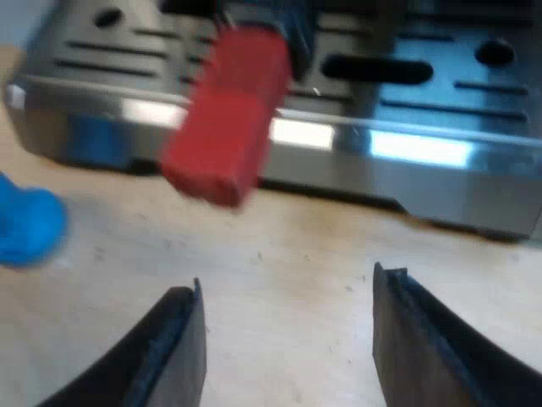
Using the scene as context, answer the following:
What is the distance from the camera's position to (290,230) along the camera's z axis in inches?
11.56

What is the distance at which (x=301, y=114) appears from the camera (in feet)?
0.863

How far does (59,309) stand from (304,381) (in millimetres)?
142

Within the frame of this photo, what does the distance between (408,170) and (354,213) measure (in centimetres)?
5.5

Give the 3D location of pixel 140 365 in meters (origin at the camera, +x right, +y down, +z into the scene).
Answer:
(-0.023, 0.025, 0.086)

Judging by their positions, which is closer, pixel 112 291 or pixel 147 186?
pixel 112 291

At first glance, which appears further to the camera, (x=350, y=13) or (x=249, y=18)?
(x=350, y=13)

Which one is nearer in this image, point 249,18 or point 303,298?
point 249,18

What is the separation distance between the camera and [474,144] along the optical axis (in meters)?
0.237

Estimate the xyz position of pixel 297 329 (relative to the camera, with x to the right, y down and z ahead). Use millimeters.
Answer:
(10, 59, 264)

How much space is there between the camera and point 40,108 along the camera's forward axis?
0.958ft

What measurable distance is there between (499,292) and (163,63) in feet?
0.709

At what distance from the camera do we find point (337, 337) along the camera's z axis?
0.847 feet

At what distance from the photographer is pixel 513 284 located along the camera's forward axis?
25.9 cm

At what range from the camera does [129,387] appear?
7.9 cm

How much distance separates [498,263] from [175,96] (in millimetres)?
190

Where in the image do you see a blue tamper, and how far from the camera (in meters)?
[25,225], 0.287 meters

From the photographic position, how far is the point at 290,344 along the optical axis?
0.260 meters
